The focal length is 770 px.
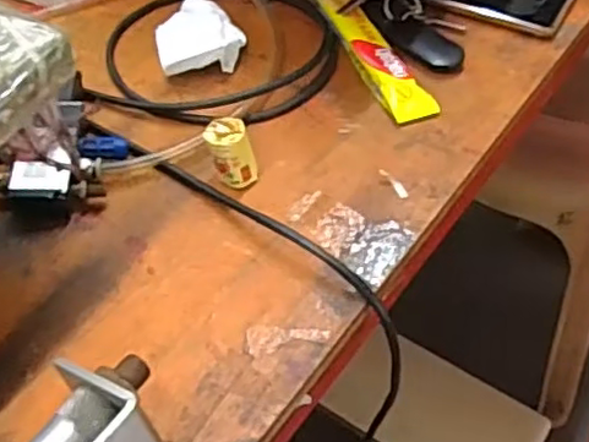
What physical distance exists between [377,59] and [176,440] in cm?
30.5

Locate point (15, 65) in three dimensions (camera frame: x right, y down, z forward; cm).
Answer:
(-12.4, -6.9, 33.3)

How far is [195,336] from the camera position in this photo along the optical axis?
40.9 cm

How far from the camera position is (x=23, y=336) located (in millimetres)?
406

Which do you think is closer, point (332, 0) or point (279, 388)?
point (279, 388)

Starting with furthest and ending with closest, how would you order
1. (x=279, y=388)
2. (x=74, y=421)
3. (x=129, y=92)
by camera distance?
(x=129, y=92) > (x=279, y=388) > (x=74, y=421)

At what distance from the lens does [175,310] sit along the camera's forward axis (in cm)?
41.9

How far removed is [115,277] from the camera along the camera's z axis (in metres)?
0.43

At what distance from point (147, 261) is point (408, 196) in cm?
16.3

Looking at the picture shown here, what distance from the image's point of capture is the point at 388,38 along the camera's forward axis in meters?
0.56

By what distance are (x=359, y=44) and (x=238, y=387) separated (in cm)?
28.1

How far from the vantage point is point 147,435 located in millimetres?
296

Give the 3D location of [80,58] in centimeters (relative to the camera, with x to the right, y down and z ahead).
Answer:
(-15.6, -11.9, 55.0)

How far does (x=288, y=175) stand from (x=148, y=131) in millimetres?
101

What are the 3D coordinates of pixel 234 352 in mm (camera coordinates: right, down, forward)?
(-32, 69, 401)

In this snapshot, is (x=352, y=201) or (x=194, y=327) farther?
(x=352, y=201)

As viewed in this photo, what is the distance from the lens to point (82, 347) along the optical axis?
1.317 feet

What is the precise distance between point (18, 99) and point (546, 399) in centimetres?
97.0

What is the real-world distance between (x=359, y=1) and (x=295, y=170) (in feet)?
0.57

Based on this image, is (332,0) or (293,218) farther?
(332,0)

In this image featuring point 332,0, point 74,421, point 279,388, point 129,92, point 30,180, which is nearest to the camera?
point 74,421

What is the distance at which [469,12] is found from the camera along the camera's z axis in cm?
59.4

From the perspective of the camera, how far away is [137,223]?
45.7 centimetres
